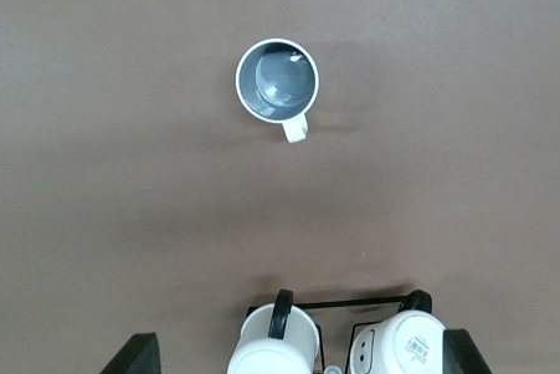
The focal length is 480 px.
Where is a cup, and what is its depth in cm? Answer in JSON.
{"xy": [271, 367], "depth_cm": 48.2}
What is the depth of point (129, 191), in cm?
59.6
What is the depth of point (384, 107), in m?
0.567
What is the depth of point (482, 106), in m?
0.565
